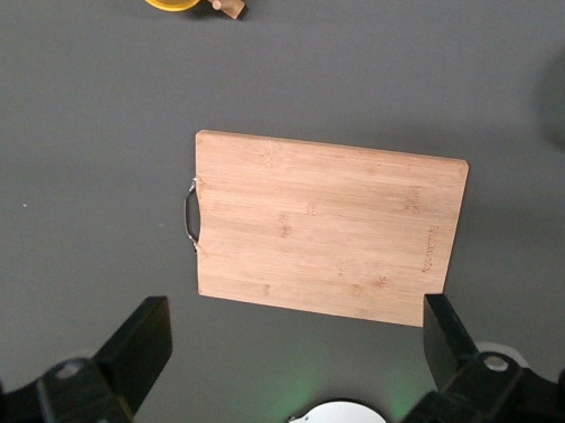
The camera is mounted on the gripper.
From the fingertips, how far forward (along the gripper axis) is the cutting board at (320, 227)? Reply in plain English. -> 38.4cm or so.
Left/right offset of the cutting board with respect to the end effector? Reply in plain English. -> About 0.3cm right.
